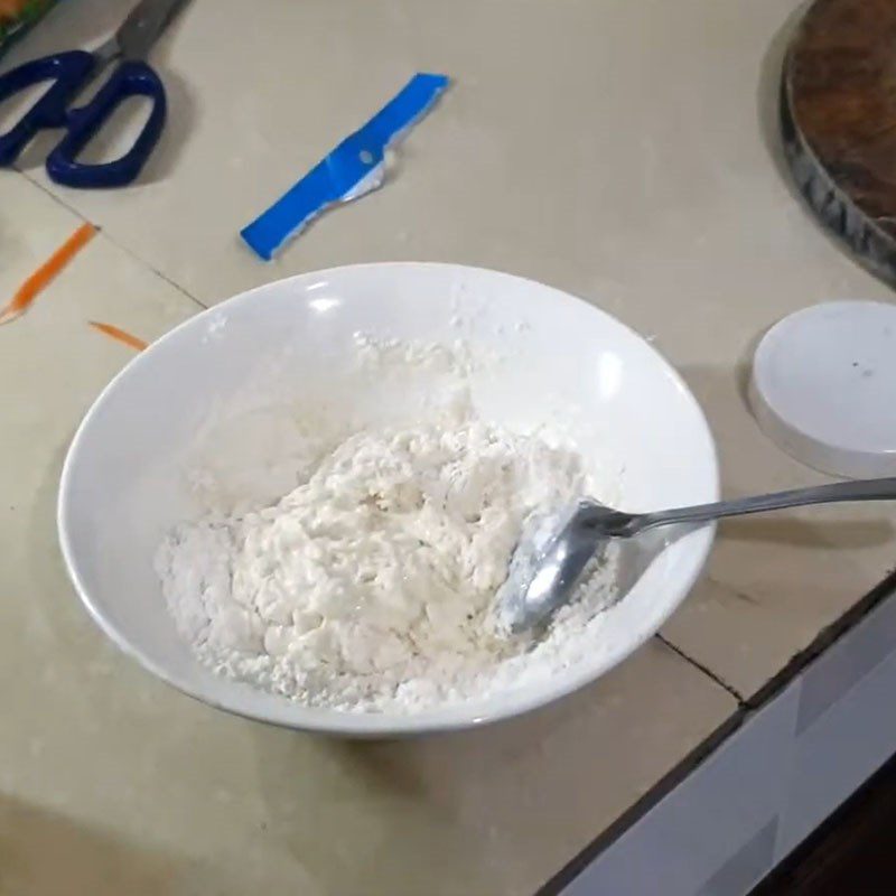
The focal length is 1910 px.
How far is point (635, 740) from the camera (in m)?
0.546
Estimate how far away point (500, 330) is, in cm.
60.7
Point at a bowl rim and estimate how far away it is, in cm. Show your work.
Position in the image: (374, 718)
Opposite edges: (65, 557), (710, 548)
Apparent size = √((710 - 65)² + (557 - 548)²) = 645 px
Physical size ≈ 17.1 cm
Depth = focal length · physical size / apparent size = 1910 · 17.1 / 645 = 50.6 cm
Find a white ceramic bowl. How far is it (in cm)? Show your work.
Position in the image: (318, 344)
Opposite edges: (63, 492), (699, 411)
Apparent size = √((699 - 63)² + (492 - 411)²) = 641 px
Physical size ≈ 19.7 cm
Depth = focal length · physical size / apparent size = 1910 · 19.7 / 641 = 58.7 cm
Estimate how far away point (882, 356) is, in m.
0.626
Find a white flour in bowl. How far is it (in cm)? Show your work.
Position in the image: (385, 562)
Opposite edges: (180, 633), (594, 488)
Apparent size = √((594 - 180)² + (633 - 488)²) = 439 px
Physical size ≈ 12.8 cm
Depth = focal length · physical size / apparent size = 1910 · 12.8 / 439 = 55.7 cm
